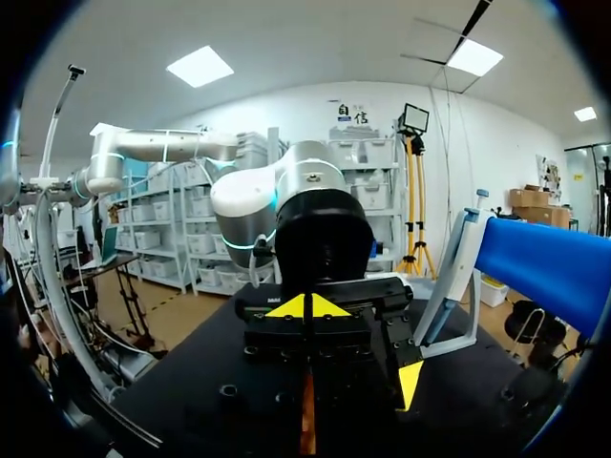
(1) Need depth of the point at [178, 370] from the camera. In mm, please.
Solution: About 242 millimetres
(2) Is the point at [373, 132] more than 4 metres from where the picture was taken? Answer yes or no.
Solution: No
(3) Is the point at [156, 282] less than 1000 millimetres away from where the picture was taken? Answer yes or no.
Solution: No
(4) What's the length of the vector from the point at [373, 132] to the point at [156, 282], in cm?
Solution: About 375.5 centimetres
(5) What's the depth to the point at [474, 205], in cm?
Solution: About 202.9 centimetres
